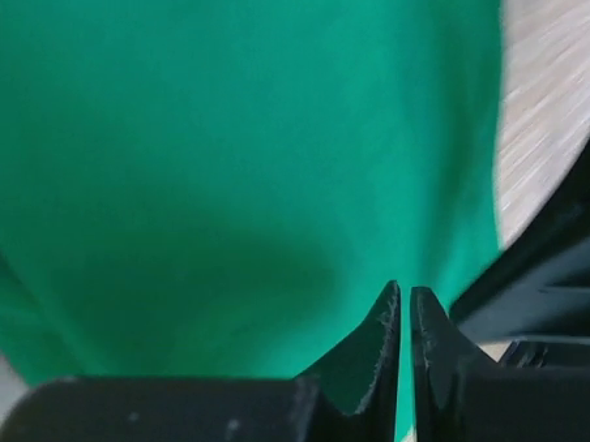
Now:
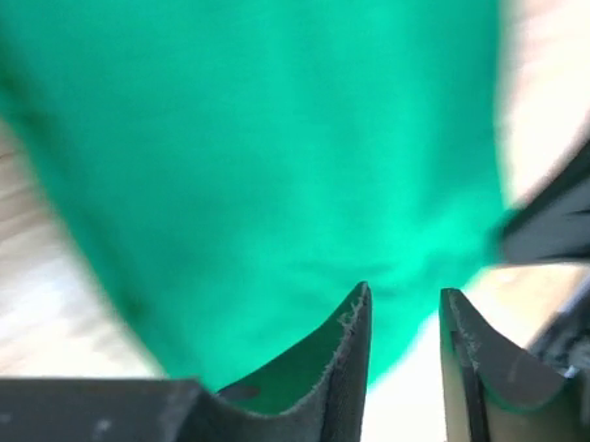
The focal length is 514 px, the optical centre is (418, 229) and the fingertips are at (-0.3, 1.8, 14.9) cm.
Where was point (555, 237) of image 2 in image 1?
[521, 313]
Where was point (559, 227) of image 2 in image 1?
[527, 302]
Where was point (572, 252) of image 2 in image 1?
[540, 328]
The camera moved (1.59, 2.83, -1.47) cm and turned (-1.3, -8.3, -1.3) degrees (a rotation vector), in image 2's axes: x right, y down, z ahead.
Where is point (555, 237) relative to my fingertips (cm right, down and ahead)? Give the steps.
Same point in image 1: (521, 313)
Lens distortion: small
With the camera's turn undone = (521, 313) rotated by (1.3, 8.3, 1.3) degrees = (599, 307)
Shift in y = 307 - 237 = 70 px
Pixels from centre = 307 - 229 = 78 px
Depth = (focal length * move down - pixels from centre * move ahead) / shift = (514 * 2.83 - 78 * (-1.47)) / 70 = (1454.62 - (-114.66)) / 70 = 1569.28 / 70 = 22.4 cm
Right of the camera = (x - centre x) * depth / focal length = (555 - 418) * 22.4 / 514 = 6.0 cm
Down from the camera = (y - centre y) * depth / focal length = (237 - 229) * 22.4 / 514 = 0.3 cm
Offset = (right, down, depth) - fingertips = (6.0, 0.3, 22.4) - (-0.3, 1.8, 14.9) = (6.3, -1.5, 7.5) cm
Between the fingers? no
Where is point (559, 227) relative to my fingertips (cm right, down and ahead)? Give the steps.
Same point in image 1: (527, 302)
Lens distortion: small
With the camera's turn undone = (527, 302) rotated by (1.3, 8.3, 1.3) degrees = (606, 296)
Shift in y = 296 - 227 = 69 px
Pixels from centre = 296 - 229 = 67 px
Depth = (focal length * move down - pixels from centre * move ahead) / shift = (514 * 2.83 - 67 * (-1.47)) / 69 = (1454.62 - (-98.49)) / 69 = 1553.11 / 69 = 22.5 cm
Right of the camera = (x - centre x) * depth / focal length = (559 - 418) * 22.5 / 514 = 6.2 cm
Down from the camera = (y - centre y) * depth / focal length = (227 - 229) * 22.5 / 514 = -0.1 cm
Offset = (right, down, depth) - fingertips = (6.2, -0.1, 22.5) - (-0.3, 1.8, 14.9) = (6.5, -1.9, 7.6) cm
Between the fingers? no
